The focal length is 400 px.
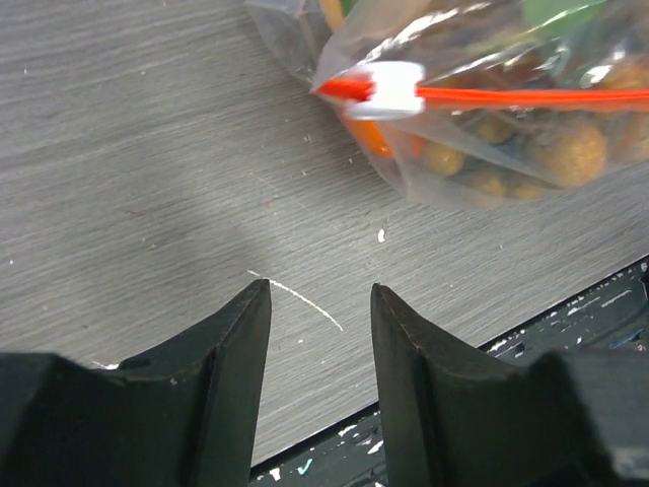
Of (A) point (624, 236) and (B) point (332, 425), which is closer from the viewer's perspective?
(B) point (332, 425)

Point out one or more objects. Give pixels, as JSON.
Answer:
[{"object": "white slider", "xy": [390, 89]}]

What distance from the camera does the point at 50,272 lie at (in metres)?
0.222

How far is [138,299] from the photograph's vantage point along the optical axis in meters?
0.238

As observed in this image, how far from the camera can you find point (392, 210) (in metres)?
0.288

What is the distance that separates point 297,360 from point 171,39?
8.56 inches

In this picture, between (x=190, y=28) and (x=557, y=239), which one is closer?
(x=190, y=28)

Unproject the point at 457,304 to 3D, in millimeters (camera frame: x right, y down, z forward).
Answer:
(105, 46, 312)

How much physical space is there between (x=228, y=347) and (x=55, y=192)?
193 millimetres

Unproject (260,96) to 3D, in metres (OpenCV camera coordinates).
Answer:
(-0.041, -0.095, 0.252)

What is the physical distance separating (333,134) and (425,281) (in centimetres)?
12.8

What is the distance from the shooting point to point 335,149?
0.888ft

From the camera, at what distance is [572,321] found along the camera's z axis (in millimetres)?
352

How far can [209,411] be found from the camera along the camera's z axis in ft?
0.231

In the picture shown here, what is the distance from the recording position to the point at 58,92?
21.7 centimetres

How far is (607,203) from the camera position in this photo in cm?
35.8

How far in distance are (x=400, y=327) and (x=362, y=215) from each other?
0.187 metres

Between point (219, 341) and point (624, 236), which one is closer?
point (219, 341)
